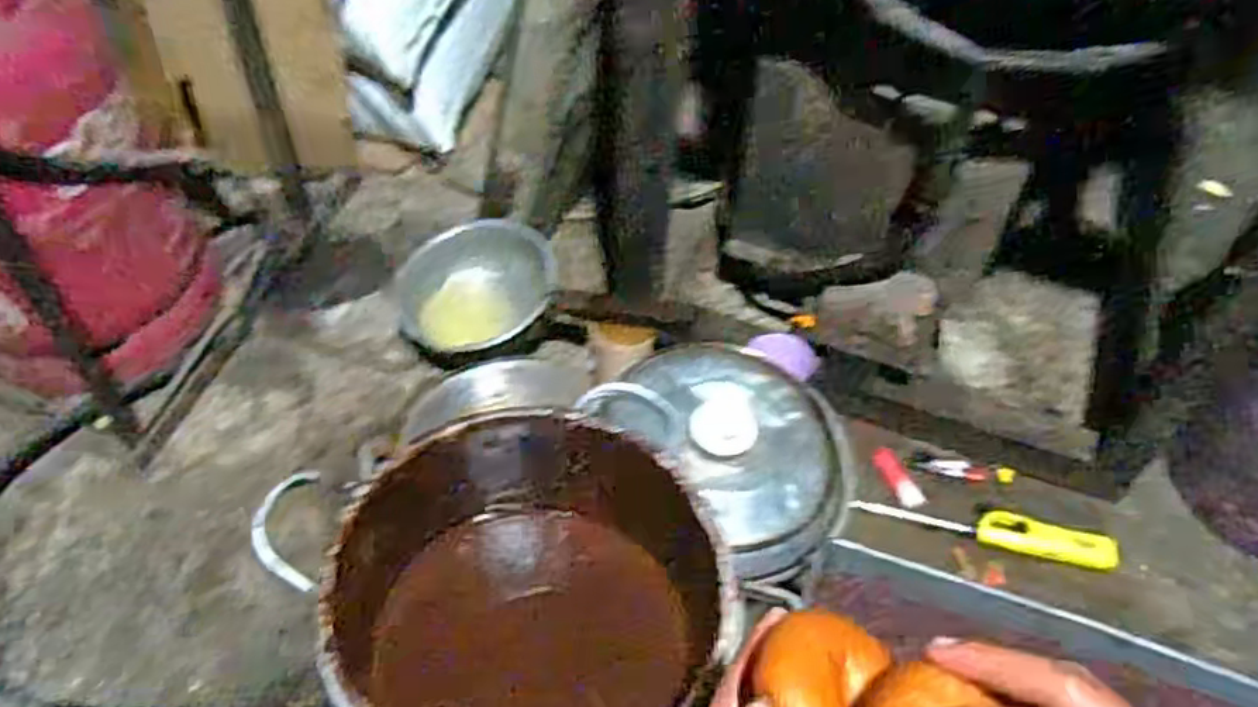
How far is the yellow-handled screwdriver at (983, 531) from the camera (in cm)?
102.6
